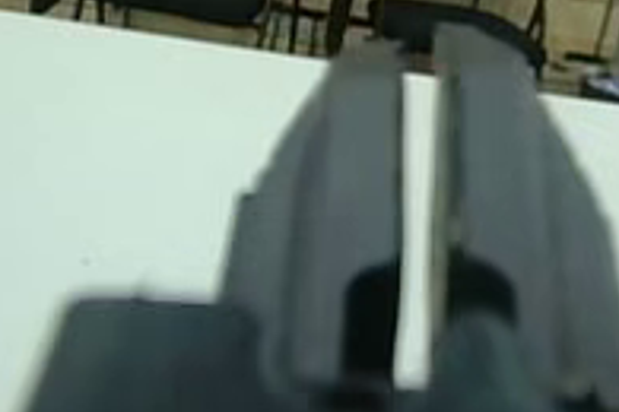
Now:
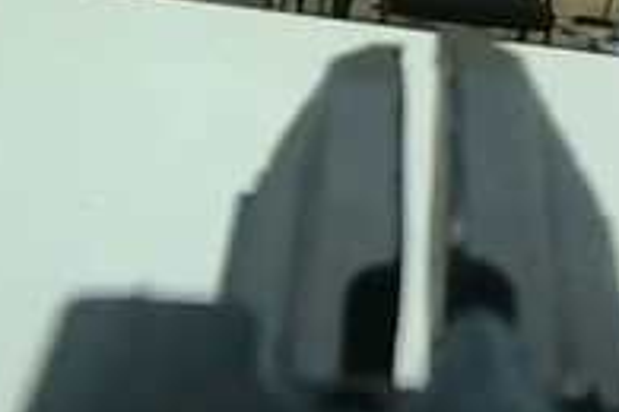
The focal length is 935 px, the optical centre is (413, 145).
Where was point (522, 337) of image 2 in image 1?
on the gripper
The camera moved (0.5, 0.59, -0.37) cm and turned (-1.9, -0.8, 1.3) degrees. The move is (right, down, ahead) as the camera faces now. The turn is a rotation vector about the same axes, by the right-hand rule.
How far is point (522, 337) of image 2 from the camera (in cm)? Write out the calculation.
Match in image 1: it moves with the camera, so can't triangulate
Depth by eye ~ 6.8 cm
